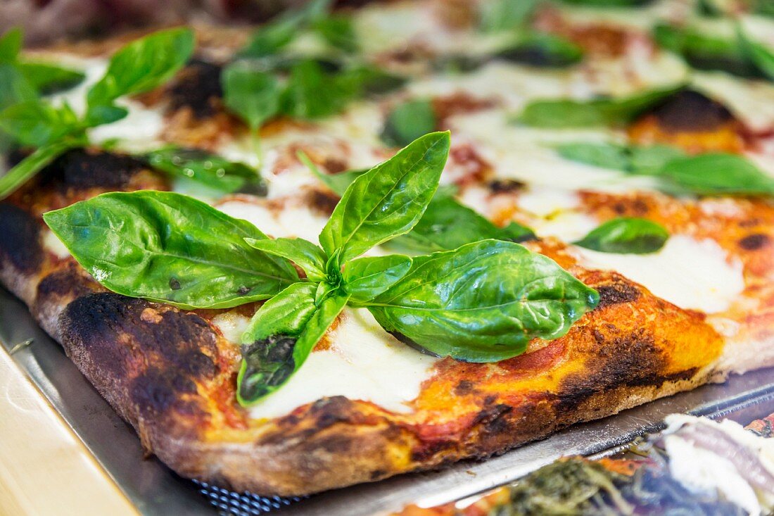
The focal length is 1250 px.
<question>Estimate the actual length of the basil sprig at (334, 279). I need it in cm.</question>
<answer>11.9 cm</answer>
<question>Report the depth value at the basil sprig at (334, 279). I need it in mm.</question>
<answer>275 mm</answer>
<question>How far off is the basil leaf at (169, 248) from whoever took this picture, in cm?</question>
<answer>27.6 cm</answer>
